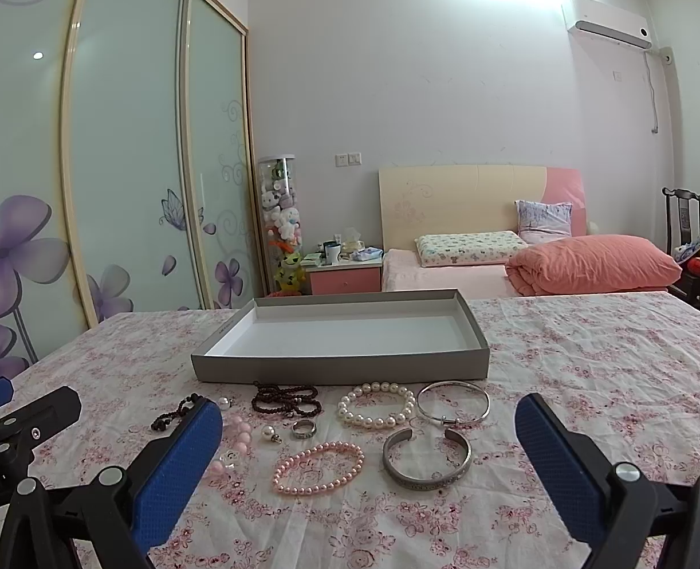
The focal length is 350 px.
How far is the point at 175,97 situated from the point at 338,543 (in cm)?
186.4

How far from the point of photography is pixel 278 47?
2123 mm

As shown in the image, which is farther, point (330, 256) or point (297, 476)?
point (330, 256)

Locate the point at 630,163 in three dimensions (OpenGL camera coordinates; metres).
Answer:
(2.199, 0.999, -2.025)

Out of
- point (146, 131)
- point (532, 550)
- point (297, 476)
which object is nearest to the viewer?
point (532, 550)

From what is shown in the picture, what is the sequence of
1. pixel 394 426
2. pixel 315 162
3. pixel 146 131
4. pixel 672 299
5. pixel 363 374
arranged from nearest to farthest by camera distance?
pixel 394 426, pixel 363 374, pixel 672 299, pixel 146 131, pixel 315 162

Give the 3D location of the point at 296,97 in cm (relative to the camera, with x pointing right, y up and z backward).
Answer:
(-38.9, 131.0, -222.0)

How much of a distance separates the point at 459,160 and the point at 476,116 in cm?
35.0

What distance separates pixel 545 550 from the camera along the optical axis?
0.137 metres

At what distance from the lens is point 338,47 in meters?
2.090

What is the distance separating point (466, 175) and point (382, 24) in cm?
125.9

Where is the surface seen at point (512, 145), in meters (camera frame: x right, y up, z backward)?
(1.119, 0.984, -2.143)

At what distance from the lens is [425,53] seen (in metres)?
2.041

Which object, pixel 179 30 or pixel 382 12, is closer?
pixel 179 30

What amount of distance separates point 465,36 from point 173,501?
2.762 m

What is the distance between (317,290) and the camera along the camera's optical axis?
2.205 m

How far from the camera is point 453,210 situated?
2240mm

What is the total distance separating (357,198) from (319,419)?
219.0 cm

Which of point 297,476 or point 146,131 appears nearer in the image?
point 297,476

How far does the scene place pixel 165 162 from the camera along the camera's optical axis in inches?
55.56

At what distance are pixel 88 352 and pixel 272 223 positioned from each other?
1875 mm

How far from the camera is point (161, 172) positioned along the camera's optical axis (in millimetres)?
1377

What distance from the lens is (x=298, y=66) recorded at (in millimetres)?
2154
